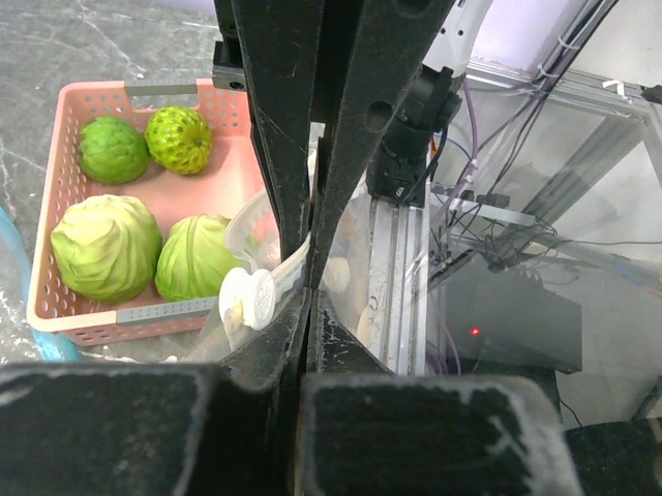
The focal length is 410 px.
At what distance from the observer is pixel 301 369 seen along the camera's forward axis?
0.086m

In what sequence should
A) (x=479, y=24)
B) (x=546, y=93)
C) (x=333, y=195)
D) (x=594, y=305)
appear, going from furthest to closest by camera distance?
1. (x=594, y=305)
2. (x=546, y=93)
3. (x=479, y=24)
4. (x=333, y=195)

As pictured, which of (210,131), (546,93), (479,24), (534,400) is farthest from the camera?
(546,93)

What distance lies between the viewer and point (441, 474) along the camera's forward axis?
0.096ft

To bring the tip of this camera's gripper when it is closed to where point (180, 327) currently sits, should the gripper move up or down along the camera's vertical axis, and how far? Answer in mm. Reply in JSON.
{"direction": "down", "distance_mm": 53}

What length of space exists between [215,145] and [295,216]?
0.437m

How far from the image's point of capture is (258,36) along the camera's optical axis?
0.097 meters

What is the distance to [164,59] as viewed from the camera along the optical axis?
0.619m

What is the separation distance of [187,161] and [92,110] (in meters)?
0.123

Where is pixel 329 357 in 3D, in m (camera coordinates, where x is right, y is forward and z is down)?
(0.000, 0.088, 0.023)

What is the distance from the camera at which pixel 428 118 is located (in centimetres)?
47.4

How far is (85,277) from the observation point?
33.3 cm

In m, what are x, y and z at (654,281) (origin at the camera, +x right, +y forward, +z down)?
(0.825, 1.018, 0.079)

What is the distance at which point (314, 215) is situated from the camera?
0.139 meters

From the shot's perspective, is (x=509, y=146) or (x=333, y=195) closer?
(x=333, y=195)

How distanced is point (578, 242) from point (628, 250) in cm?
10.9

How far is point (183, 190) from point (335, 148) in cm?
40.7

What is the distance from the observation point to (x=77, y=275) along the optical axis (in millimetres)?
332

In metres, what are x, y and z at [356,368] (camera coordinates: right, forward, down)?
(0.005, 0.081, 0.024)

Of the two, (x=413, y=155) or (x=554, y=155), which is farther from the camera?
(x=554, y=155)

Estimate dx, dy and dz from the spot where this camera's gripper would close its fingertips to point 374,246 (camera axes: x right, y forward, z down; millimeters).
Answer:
(53, 342, -24)

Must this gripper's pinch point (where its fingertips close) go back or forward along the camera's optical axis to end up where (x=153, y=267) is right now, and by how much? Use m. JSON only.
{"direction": "forward", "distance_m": 0.226}

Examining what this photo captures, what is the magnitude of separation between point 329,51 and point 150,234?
310mm

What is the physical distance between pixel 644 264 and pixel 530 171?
15.34 inches

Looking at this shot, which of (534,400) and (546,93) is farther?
(546,93)

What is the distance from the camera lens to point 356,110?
4.52 inches

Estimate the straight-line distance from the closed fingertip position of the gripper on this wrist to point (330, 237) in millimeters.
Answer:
25
